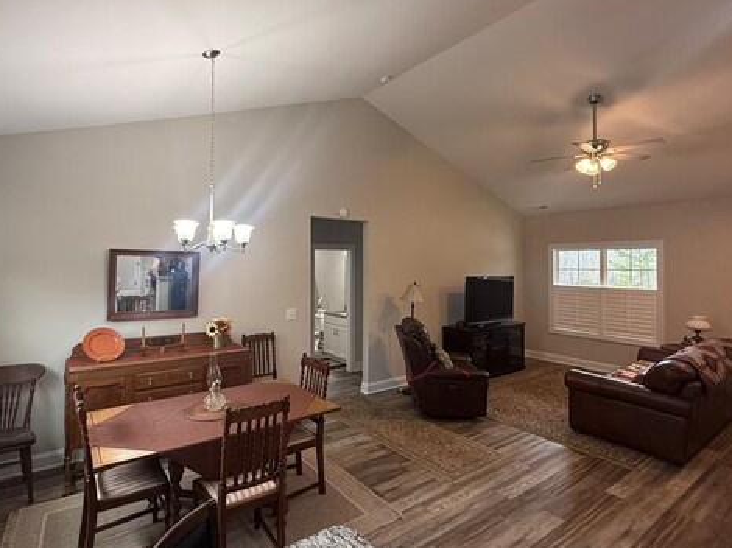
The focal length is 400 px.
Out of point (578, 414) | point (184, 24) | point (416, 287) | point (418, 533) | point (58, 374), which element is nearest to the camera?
point (184, 24)

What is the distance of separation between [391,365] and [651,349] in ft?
10.9

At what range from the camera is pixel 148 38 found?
214 cm

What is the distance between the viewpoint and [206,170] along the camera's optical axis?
3.95 m

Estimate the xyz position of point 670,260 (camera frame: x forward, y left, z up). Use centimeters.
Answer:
(612, -434, 21)

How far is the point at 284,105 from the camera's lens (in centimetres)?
439

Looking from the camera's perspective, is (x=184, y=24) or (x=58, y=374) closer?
(x=184, y=24)

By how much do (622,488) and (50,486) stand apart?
4.37 m

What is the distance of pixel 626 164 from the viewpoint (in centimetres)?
520

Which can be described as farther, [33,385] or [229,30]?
[33,385]

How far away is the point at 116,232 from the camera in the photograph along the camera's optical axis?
11.6 feet

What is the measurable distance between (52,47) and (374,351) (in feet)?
15.0

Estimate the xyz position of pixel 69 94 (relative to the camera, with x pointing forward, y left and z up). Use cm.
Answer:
(257, 203, 123)

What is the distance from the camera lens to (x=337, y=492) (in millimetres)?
3090

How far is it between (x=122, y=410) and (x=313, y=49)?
2.89 m

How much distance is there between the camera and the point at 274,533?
262 centimetres

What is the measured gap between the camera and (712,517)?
295cm

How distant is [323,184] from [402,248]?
5.06 feet

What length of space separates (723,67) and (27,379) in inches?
243

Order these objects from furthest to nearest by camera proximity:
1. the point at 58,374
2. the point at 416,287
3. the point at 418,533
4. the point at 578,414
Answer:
the point at 416,287 → the point at 578,414 → the point at 58,374 → the point at 418,533

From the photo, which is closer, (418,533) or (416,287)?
(418,533)

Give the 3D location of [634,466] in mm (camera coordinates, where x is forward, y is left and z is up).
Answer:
(3615, -2231, -1600)

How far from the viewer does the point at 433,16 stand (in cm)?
288
